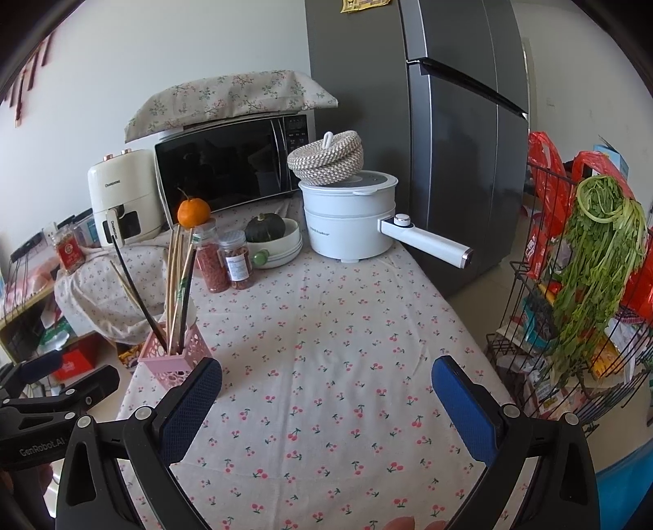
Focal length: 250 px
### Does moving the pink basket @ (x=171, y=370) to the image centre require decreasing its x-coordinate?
no

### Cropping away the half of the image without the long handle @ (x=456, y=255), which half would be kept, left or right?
right

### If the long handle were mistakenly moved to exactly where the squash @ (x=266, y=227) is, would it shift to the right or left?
left

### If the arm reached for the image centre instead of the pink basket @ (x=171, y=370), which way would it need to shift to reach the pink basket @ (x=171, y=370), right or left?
left

